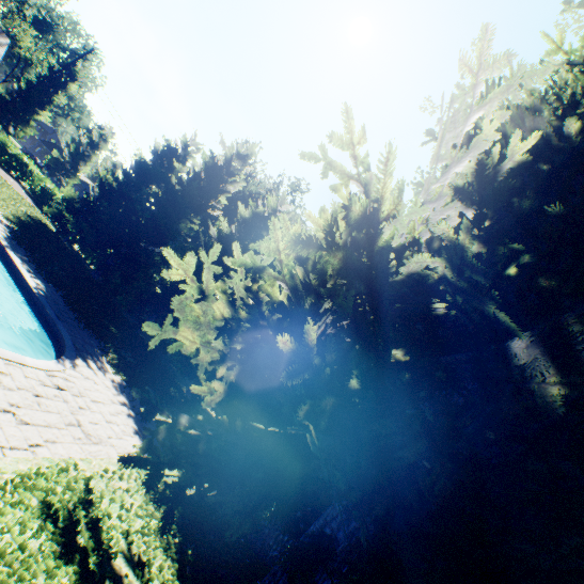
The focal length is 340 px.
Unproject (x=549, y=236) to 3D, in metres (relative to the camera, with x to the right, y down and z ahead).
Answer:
(3.50, -0.76, 4.78)

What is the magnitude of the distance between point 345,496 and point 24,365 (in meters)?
6.74

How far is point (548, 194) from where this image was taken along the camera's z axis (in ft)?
20.0

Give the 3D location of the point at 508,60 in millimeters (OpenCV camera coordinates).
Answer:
(2826, -3036, 4539)

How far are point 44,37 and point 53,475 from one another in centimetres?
10848

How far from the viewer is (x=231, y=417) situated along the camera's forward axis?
6.86 m

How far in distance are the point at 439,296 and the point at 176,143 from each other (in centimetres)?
2390

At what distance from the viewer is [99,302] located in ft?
56.8

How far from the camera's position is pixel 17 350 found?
978 centimetres

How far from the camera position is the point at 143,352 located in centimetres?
1631

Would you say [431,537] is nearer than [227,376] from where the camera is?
Yes

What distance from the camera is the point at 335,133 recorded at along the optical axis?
6.28 m

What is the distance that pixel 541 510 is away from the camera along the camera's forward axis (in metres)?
4.06

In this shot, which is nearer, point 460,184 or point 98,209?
point 460,184

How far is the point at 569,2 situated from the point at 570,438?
1269 centimetres

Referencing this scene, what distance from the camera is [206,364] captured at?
239 inches

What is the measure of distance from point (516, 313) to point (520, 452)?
1646mm

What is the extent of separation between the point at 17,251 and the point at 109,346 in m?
4.96

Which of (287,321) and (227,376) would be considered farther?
(227,376)

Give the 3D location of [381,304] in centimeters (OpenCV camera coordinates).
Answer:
(114, 16, 442)

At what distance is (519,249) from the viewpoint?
15.8 feet

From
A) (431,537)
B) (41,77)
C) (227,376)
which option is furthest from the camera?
(41,77)

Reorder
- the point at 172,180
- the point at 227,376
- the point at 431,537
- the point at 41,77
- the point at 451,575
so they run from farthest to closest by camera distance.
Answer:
the point at 41,77 → the point at 172,180 → the point at 227,376 → the point at 431,537 → the point at 451,575
